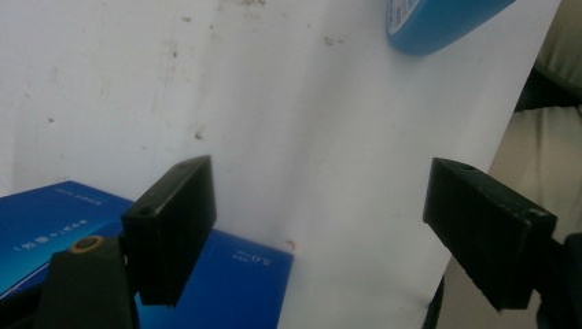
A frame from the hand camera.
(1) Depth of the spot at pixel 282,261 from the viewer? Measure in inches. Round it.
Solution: 11 in
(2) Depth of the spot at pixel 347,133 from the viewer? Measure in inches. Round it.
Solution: 10 in
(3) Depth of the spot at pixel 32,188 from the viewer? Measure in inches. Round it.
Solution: 12 in
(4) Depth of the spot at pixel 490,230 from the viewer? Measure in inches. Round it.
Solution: 3 in
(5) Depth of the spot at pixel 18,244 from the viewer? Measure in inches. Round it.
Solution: 8 in
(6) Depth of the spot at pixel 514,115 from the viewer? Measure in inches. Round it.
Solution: 17 in
